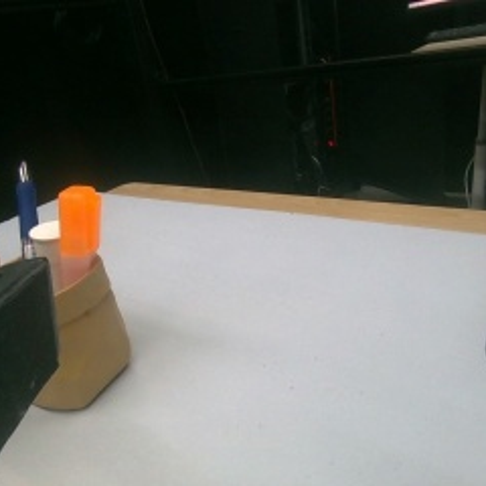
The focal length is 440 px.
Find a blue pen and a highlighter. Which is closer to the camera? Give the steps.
Blue pen: at (27, 195), depth ≈ 29.1 cm
Highlighter: at (77, 197), depth ≈ 23.9 cm
Depths: 23.9 < 29.1
Closer: highlighter
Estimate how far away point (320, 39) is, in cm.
201.6
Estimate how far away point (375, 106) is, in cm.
190.9
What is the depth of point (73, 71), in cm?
133.6
